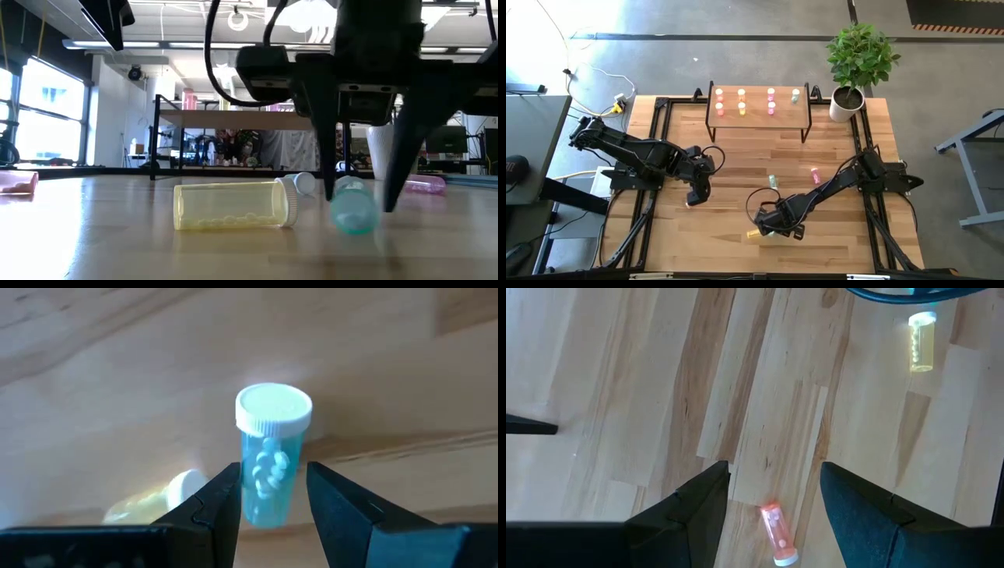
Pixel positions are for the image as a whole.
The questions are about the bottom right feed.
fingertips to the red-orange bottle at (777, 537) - 0.205 metres
